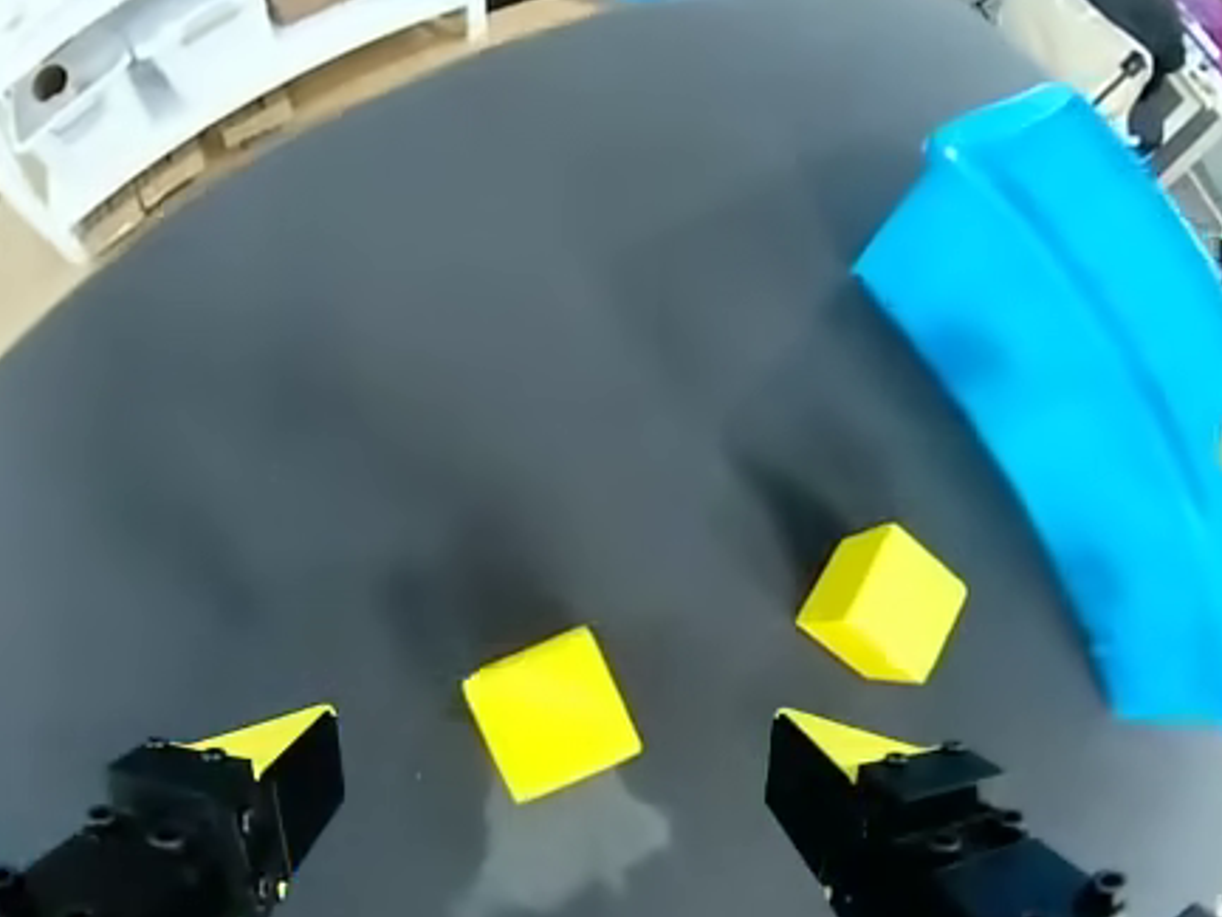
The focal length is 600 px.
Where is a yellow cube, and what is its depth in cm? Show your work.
Pixel: (546, 706)
Edge pixels: (485, 744), (617, 687)
Size in pixels = sqrt((617 - 485)^2 + (744 - 687)^2) = 144 px
Physical size ≈ 3.1 cm
Depth = focal length * physical size / size in pixels = 600 * 3.1 / 144 = 12.9 cm
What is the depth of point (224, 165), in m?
1.001
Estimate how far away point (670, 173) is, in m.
0.190
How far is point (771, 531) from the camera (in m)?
0.163
